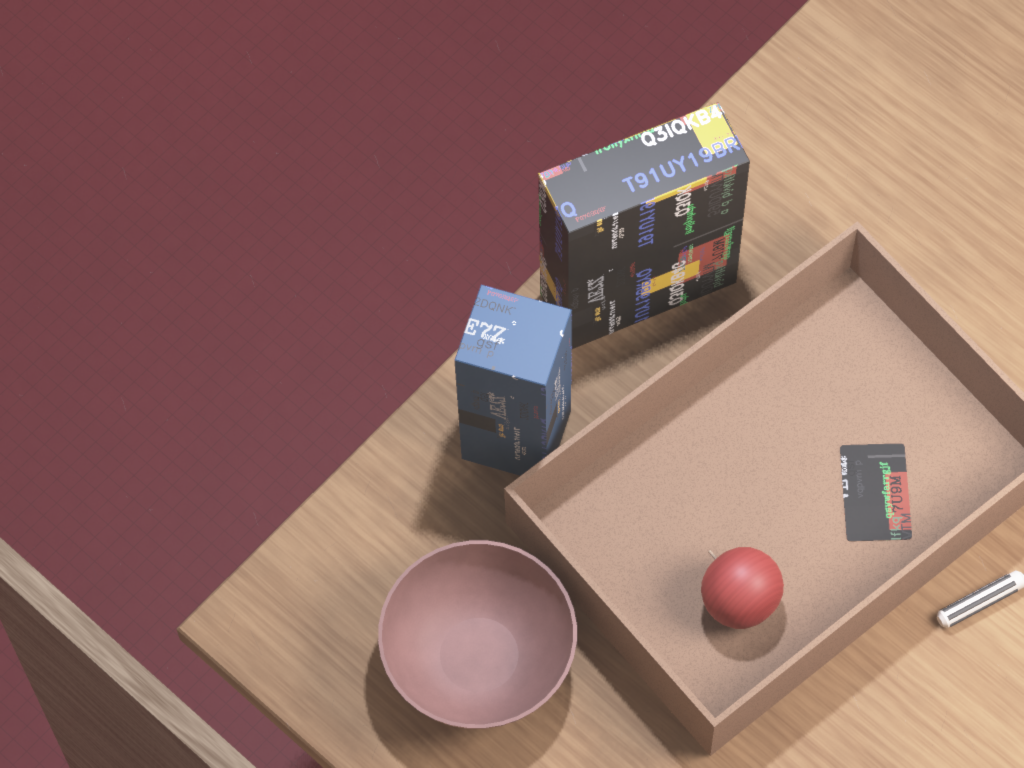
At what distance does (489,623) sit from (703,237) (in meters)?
0.36

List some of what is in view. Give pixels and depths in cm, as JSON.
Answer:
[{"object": "box", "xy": [643, 223], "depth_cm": 254.6}, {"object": "bowl", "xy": [477, 634], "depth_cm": 259.8}]

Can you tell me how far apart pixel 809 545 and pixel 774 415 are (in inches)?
4.70

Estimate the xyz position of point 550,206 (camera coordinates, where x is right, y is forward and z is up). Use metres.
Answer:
(0.031, 2.532, 0.141)

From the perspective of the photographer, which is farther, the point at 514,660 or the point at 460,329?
the point at 460,329

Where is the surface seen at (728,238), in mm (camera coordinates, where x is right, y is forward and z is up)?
(179, 2641, 120)

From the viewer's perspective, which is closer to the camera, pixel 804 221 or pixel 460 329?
pixel 804 221

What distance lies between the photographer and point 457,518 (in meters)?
2.64

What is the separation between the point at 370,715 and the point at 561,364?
12.77 inches

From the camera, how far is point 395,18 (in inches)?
140.24

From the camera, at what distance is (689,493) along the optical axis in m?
2.65

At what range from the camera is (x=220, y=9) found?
3570mm

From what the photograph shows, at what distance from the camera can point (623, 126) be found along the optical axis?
350.2 cm

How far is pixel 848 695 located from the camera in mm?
2576

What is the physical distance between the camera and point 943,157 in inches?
109.30

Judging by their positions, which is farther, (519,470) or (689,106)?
(689,106)

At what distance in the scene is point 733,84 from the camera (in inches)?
110.59

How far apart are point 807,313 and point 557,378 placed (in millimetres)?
286
